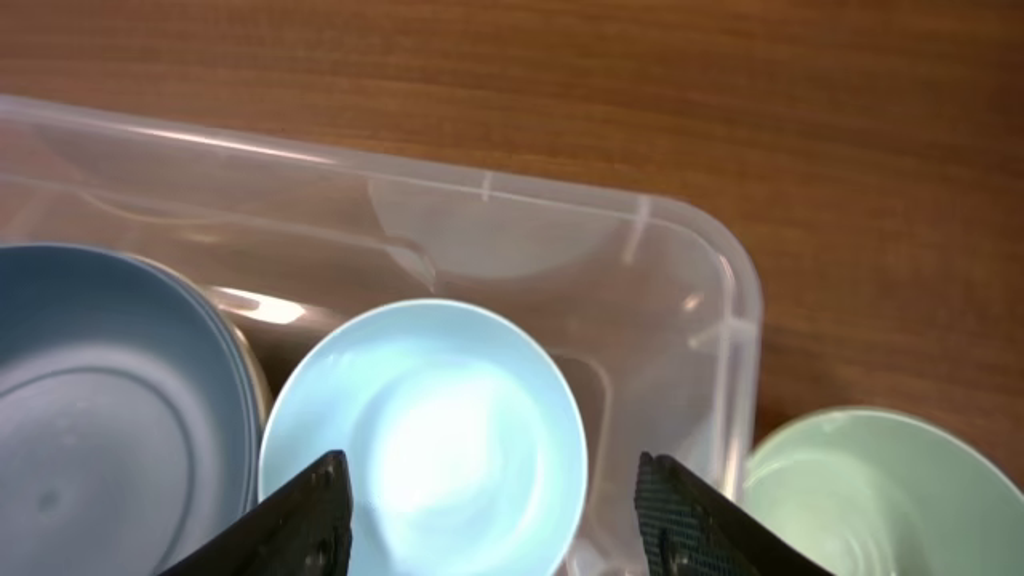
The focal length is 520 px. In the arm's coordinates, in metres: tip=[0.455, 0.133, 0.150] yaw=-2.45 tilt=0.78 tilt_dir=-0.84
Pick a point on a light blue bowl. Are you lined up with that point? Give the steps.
Light blue bowl: pixel (428, 391)
Spot straight below the gripper: (517, 476)
Error right in the picture ≈ -0.040 m
Error up in the picture ≈ 0.036 m
Picture right, in the arm's axes = (cos(yaw), sin(yaw)) = (cos(-2.45), sin(-2.45)) = (-0.770, -0.638)
Picture up, in the arm's axes = (-sin(yaw), cos(yaw)) = (0.638, -0.770)
Move = error right · picture right + error up · picture up = -0.040 · (-0.770, -0.638) + 0.036 · (0.638, -0.770) = (0.054, -0.002) m
Goal = tip + move = (0.455, 0.133) + (0.054, -0.002) = (0.509, 0.131) m
Distance to move = √(0.054² + (-0.002)²) = 0.054 m
Lined up (within 0.02 m)? 0.054 ≥ 0.02, so no
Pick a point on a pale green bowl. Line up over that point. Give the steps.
Pale green bowl: pixel (869, 488)
Spot straight below the gripper: (517, 476)
Error right in the picture ≈ 0.159 m
Error up in the picture ≈ -0.004 m
Picture right, in the arm's axes = (cos(yaw), sin(yaw)) = (cos(-2.45), sin(-2.45)) = (-0.770, -0.638)
Picture up, in the arm's axes = (-sin(yaw), cos(yaw)) = (0.638, -0.770)
Move = error right · picture right + error up · picture up = 0.159 · (-0.770, -0.638) + (-0.004) · (0.638, -0.770) = (-0.125, -0.098) m
Goal = tip + move = (0.455, 0.133) + (-0.125, -0.098) = (0.330, 0.035) m
Distance to move = √((-0.125)² + (-0.098)²) = 0.159 m
Already lined up (within 0.02 m)? 0.159 ≥ 0.02, so no
